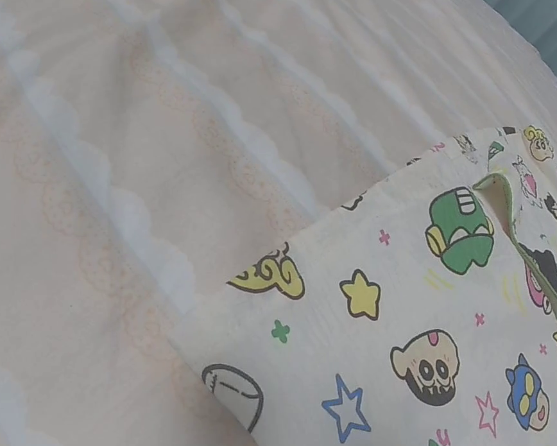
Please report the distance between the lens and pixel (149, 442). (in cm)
8.8
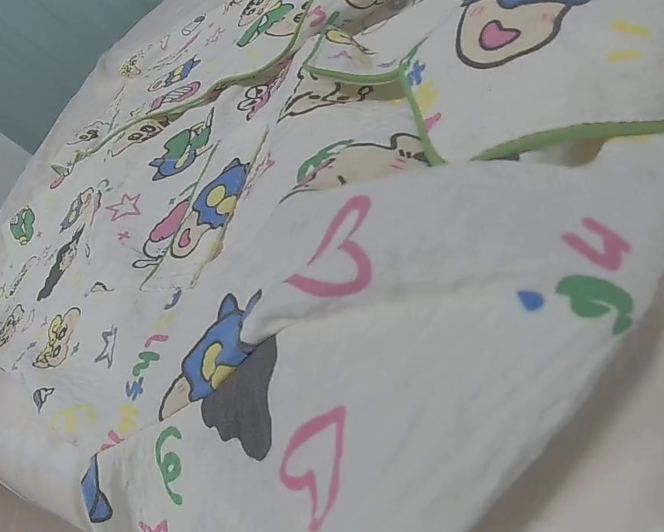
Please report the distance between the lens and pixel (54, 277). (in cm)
26.6
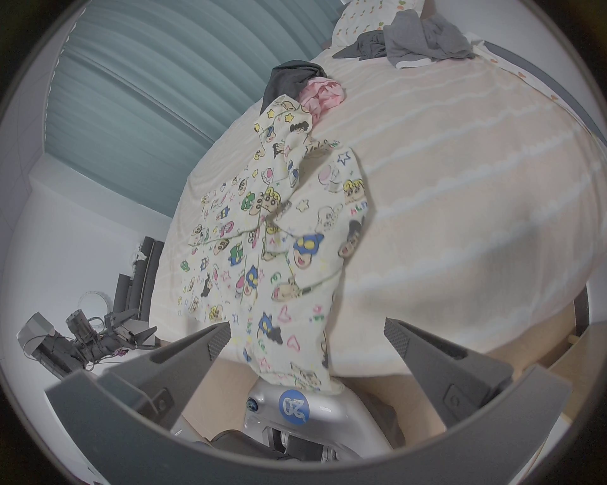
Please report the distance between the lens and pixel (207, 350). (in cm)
6.4
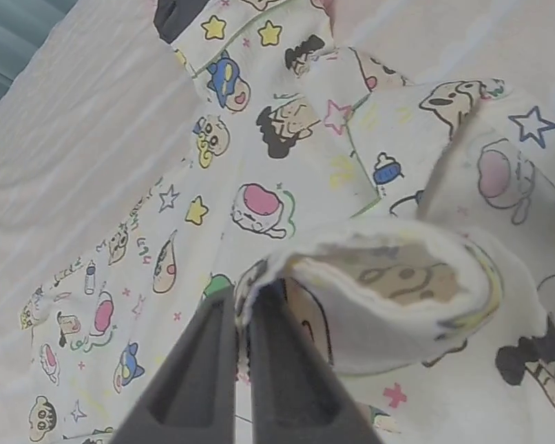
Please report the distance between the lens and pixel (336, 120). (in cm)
23.0
